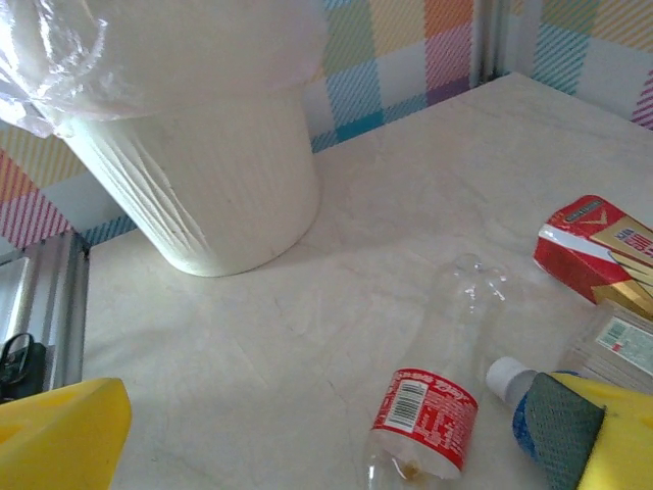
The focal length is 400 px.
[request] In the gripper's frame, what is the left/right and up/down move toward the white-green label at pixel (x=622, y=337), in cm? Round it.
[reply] right: 20, down: 10
